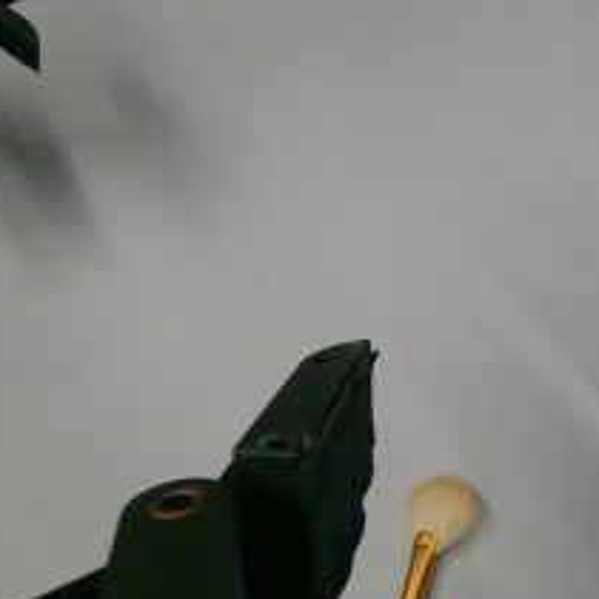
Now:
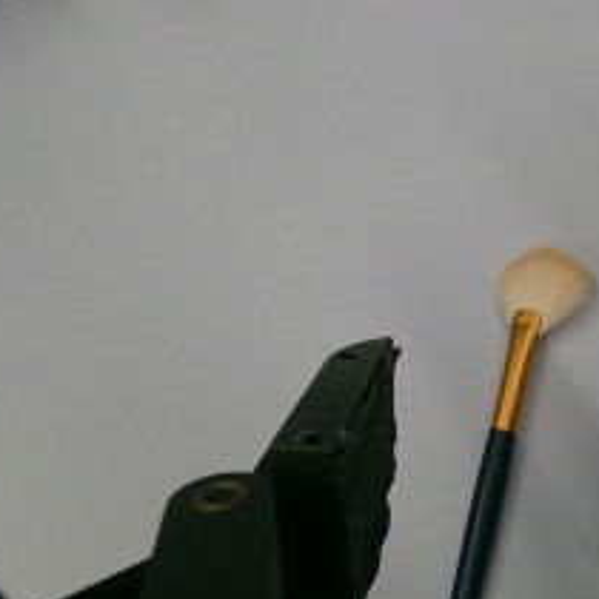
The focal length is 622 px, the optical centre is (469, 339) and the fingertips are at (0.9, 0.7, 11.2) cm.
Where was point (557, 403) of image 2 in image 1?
out of view
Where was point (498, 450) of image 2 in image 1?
out of view
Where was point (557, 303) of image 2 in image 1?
[451, 526]
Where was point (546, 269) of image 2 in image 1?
[443, 495]
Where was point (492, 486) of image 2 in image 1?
out of view
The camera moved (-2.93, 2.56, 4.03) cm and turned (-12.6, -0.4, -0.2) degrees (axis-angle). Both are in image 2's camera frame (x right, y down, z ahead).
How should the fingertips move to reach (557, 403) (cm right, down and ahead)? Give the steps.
In image 1: out of view, so can't triangulate
Estimated depth ≈ 17.1 cm
Right of the camera = (x − centre x) × depth ÷ focal length = (557 − 469) × 17.1 ÷ 622 = 2.4 cm
Down from the camera = (y − centre y) × depth ÷ focal length = (403 − 339) × 17.1 ÷ 622 = 1.8 cm
From the fingertips = (right, down, depth) − fingertips = (2.4, 1.8, 17.1) − (0.9, 0.7, 11.2) = (1.5, 1.1, 5.9) cm
Between the fingers? no
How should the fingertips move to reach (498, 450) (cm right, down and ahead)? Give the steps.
In image 1: out of view, so can't triangulate
Estimated depth ≈ 16.4 cm
Right of the camera = (x − centre x) × depth ÷ focal length = (498 − 469) × 16.4 ÷ 622 = 0.8 cm
Down from the camera = (y − centre y) × depth ÷ focal length = (450 − 339) × 16.4 ÷ 622 = 2.9 cm
From the fingertips = (right, down, depth) − fingertips = (0.8, 2.9, 16.4) − (0.9, 0.7, 11.2) = (-0.1, 2.2, 5.2) cm
Between the fingers? no
